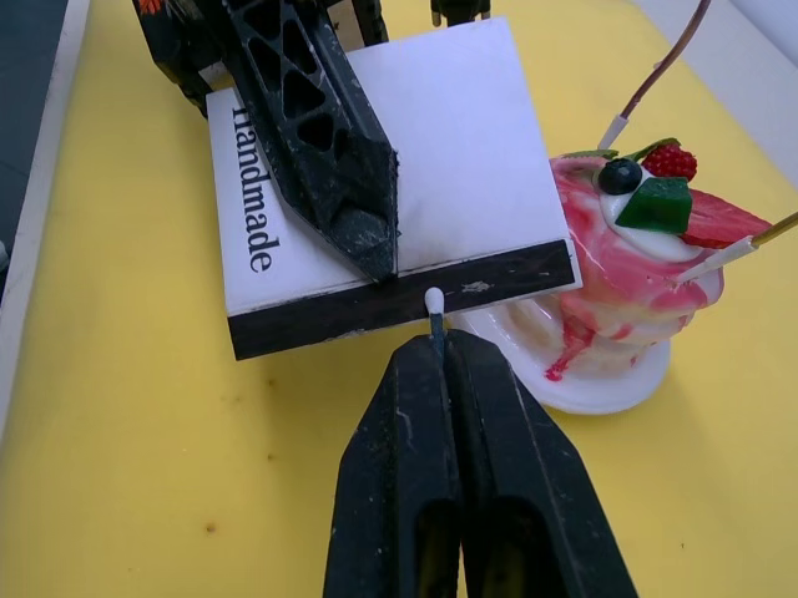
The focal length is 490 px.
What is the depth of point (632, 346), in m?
0.19
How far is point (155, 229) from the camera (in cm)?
20.8
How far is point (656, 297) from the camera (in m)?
0.17
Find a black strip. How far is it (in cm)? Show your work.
Location: (319, 318)
Edges: (231, 339), (569, 261)
Span in pixels = √((569 - 231)² + (339 - 261)²) = 347 px
True span ≈ 8.2 cm
Distance from the camera = focal length · true span / span in pixels = 490 · 8.2 / 347 = 11.6 cm
